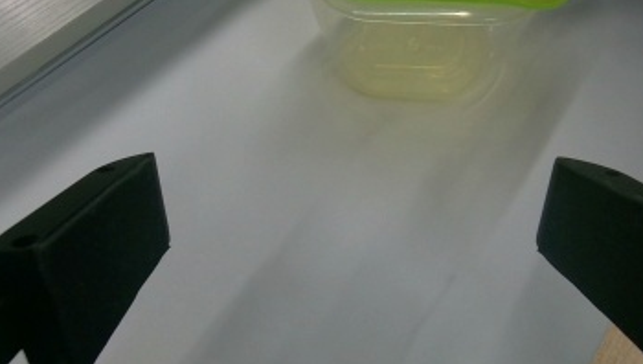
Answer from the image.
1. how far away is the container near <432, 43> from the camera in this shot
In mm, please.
Somewhere near 181 mm.
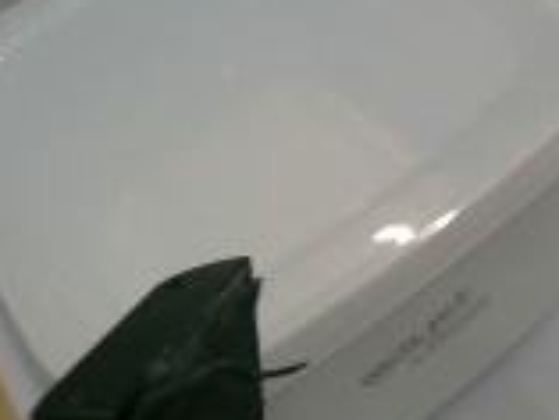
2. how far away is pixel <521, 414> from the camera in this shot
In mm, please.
Somewhere near 161 mm.
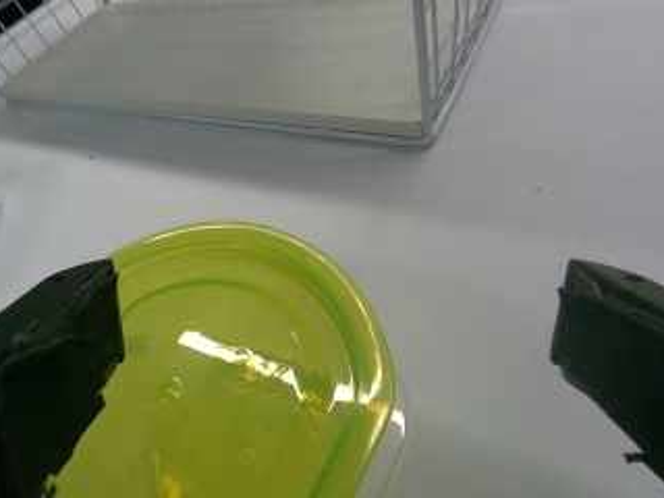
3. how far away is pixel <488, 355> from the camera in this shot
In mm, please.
Somewhere near 160 mm.
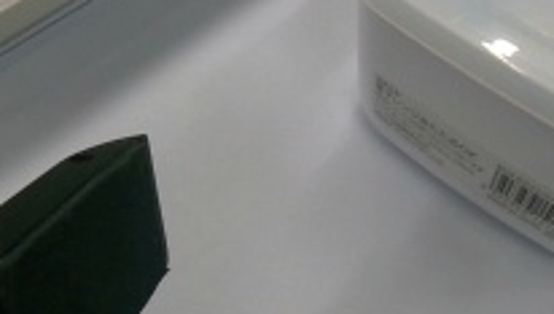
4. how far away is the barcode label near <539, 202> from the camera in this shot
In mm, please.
Somewhere near 140 mm.
